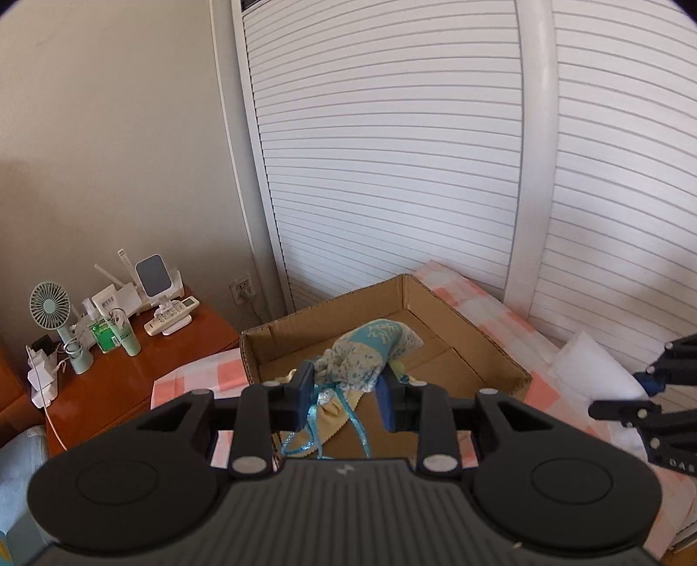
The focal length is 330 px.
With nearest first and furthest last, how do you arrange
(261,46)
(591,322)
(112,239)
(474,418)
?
(474,418) < (591,322) < (261,46) < (112,239)

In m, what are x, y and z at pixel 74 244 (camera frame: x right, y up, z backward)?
(-0.689, 0.126, -0.611)

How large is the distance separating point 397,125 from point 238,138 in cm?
53.3

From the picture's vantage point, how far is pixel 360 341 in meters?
0.14

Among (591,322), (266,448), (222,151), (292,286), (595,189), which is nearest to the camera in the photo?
(266,448)

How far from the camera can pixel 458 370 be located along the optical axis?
380 mm

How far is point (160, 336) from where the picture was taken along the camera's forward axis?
2.009ft

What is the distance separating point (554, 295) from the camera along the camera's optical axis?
43.4 cm

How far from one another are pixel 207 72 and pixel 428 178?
69.3 centimetres

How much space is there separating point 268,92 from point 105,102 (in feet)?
1.44

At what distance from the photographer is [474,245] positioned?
1.784 feet

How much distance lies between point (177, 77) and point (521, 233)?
895 mm

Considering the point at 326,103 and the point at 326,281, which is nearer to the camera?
the point at 326,103

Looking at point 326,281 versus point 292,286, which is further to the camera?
point 292,286

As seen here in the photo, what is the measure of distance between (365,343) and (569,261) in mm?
416

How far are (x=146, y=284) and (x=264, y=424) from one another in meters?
0.65

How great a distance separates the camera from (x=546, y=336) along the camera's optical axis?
473 millimetres

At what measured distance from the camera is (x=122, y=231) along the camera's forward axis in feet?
2.32

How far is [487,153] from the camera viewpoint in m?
0.44

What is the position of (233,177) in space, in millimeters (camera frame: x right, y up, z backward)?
(-332, 346, -893)

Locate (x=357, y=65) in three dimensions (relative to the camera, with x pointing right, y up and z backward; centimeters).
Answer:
(2.7, 43.5, -50.8)

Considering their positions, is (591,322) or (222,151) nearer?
(591,322)

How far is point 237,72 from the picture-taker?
2.423 feet
